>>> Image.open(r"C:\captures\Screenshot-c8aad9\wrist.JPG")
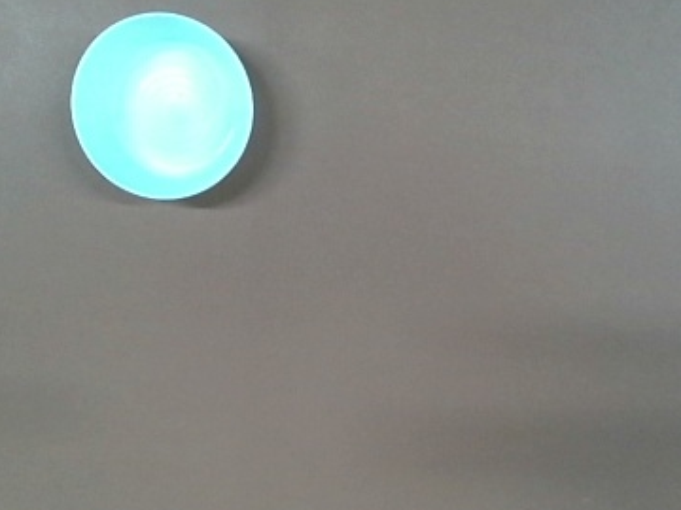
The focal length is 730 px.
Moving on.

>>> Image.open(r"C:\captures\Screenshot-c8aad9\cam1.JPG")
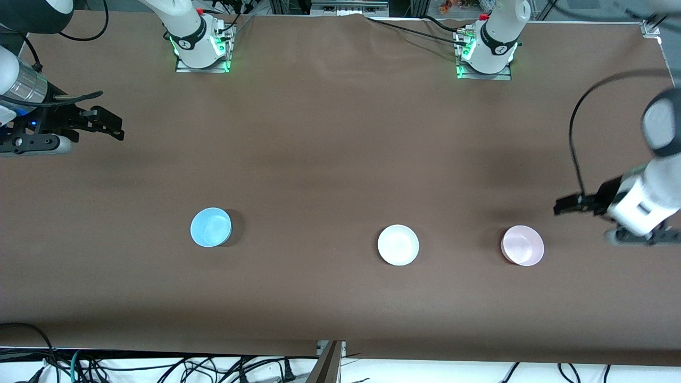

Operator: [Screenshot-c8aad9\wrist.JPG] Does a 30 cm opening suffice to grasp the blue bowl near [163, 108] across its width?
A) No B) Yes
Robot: B
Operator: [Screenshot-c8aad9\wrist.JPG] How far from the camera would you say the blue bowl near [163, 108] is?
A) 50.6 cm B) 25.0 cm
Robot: A
